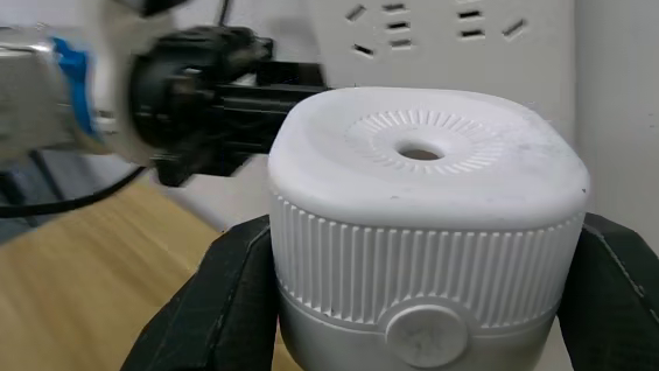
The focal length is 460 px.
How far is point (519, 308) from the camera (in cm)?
7.3
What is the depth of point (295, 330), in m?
0.080
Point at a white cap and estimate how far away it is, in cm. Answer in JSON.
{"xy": [428, 208], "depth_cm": 6.5}
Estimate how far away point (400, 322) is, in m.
0.071
